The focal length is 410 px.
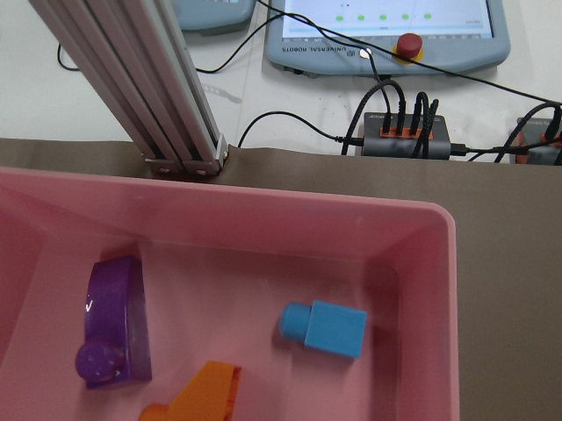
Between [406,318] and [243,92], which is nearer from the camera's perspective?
[406,318]

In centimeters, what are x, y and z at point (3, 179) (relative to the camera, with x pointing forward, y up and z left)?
(27.5, 2.0, 18.9)

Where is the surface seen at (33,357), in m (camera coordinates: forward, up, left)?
(0.315, -0.116, 0.193)

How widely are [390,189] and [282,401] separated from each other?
0.19m

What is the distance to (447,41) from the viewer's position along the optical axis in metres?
0.50

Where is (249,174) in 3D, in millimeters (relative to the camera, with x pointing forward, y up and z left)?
(363, 31, 29)

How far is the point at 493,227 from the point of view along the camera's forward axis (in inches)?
13.04

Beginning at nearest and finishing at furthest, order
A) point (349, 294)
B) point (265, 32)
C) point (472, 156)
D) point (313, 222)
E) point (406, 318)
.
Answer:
1. point (313, 222)
2. point (406, 318)
3. point (349, 294)
4. point (472, 156)
5. point (265, 32)

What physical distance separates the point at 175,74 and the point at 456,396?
0.23 metres

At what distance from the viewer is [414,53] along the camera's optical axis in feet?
1.58

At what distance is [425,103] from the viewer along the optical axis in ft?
1.26

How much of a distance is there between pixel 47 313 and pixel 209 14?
42.5cm

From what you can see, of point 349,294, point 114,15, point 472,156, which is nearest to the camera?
point 114,15

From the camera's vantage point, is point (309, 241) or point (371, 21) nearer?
point (309, 241)

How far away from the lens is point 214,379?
27.0cm

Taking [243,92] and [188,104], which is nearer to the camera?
[188,104]

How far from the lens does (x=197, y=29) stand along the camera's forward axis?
22.03 inches

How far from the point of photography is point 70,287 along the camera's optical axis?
0.34 metres

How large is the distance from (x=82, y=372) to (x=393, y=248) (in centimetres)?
22.3

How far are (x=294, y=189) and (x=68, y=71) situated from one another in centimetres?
42.3

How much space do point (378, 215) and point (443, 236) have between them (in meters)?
0.04

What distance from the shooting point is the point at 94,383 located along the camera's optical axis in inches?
10.48

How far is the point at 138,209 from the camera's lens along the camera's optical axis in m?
0.29
